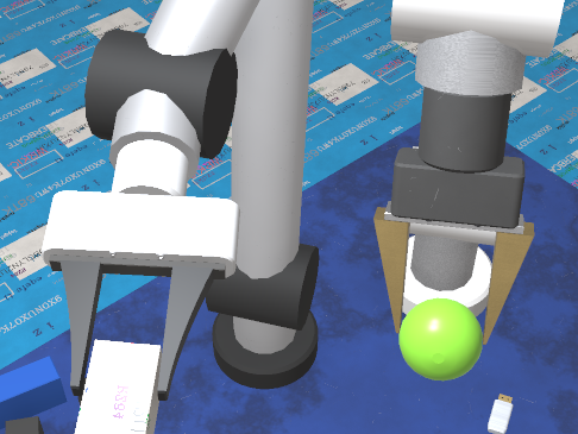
Q1. Let me know the depth of the block at (x=13, y=396). A rough figure will do.
A1. 1001 mm

Q2. Tell me how far into the scene pixel (x=485, y=255) sits, measured from the camera. A rough figure will do.
A2. 1157 mm

Q3. Please identify which of pixel (x=75, y=177) and pixel (x=290, y=378) is nearest the camera.
A3. pixel (x=290, y=378)

